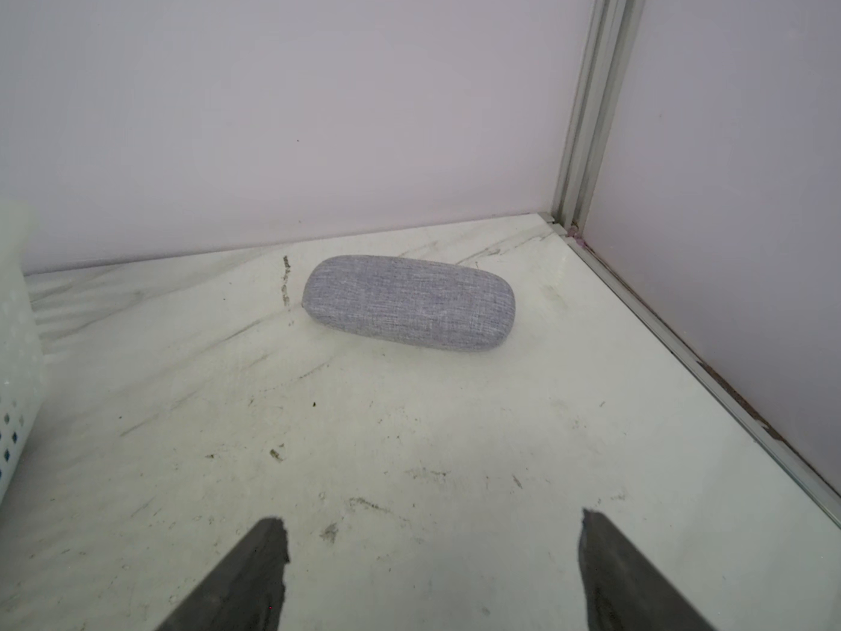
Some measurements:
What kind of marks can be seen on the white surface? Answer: It has dark scuffs, specks and faint grey streaks.
Say the depth of the grey case at (409, 301). Roughly is fine. Tell me briefly. Answer: 291 mm.
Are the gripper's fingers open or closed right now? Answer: The gripper is open, with a wide gap between its two fingers.
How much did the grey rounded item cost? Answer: Can't tell from the photo.
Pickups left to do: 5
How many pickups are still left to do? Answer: 5 pickups
How long is the grey case at (409, 301) in actual size? Roughly is fine. Tell me briefly. Answer: It's 156 mm long.
